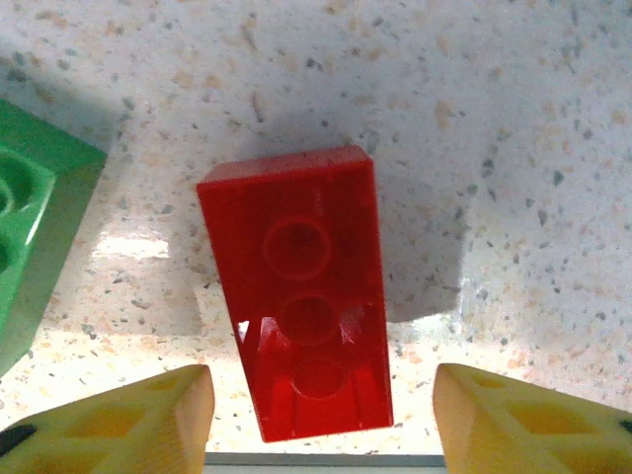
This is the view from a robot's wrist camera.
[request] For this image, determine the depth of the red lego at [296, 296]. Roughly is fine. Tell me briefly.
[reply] From the viewpoint of this photo, the red lego at [296, 296] is 0.08 m away.
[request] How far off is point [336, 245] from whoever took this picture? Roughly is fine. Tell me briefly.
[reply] The distance from the camera to point [336, 245] is 0.08 m.
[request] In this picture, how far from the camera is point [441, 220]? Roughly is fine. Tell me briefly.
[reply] The depth of point [441, 220] is 0.10 m.
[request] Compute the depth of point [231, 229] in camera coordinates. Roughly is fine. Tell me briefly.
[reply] In camera coordinates, point [231, 229] has a depth of 0.08 m.
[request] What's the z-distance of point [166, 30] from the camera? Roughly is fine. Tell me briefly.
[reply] From the lens, point [166, 30] is about 0.08 m away.
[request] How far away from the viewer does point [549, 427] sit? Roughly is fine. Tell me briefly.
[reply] Relative to the camera, point [549, 427] sits at a depth of 0.07 m.
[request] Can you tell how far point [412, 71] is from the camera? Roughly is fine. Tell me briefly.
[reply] Point [412, 71] lies at roughly 0.08 m from the camera.
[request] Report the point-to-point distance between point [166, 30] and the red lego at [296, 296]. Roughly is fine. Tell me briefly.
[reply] Measured in 3D, the distance from point [166, 30] to the red lego at [296, 296] is 0.06 m.
